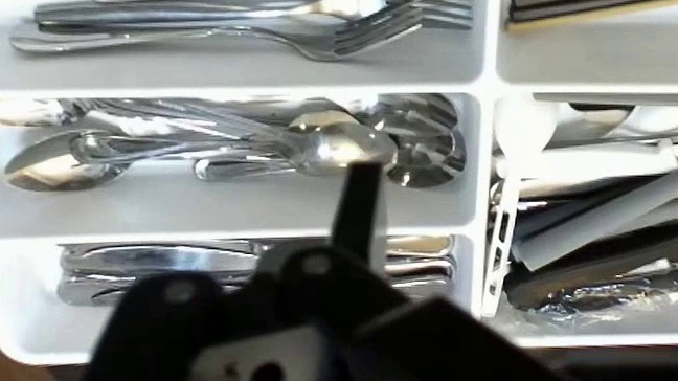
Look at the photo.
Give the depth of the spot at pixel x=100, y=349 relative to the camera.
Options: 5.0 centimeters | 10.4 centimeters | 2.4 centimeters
10.4 centimeters
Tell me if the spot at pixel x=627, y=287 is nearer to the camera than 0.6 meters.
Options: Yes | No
Yes
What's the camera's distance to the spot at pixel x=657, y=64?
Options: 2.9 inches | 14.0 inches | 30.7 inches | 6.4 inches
14.0 inches
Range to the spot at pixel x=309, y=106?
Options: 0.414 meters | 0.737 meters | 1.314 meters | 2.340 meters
0.414 meters
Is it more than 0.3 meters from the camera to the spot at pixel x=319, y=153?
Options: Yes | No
Yes
